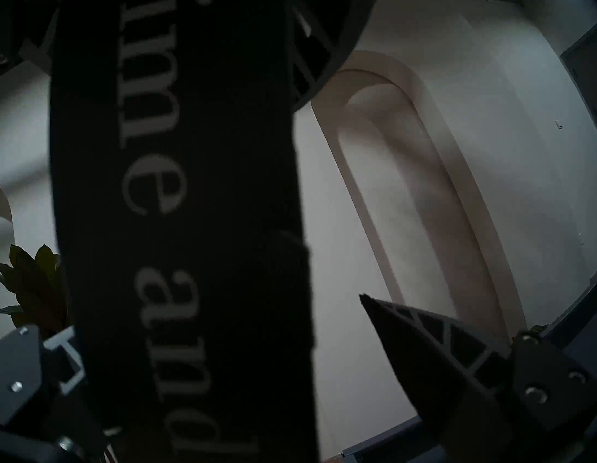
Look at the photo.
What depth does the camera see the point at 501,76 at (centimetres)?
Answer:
174.3 centimetres.
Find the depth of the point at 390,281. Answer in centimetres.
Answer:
154.8 centimetres.
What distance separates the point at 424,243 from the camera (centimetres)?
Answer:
162.1 centimetres.
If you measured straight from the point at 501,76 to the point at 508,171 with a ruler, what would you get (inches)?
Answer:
32.2 inches.
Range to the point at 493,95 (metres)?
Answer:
1.687 metres.
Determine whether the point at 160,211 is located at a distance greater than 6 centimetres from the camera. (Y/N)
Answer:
N.
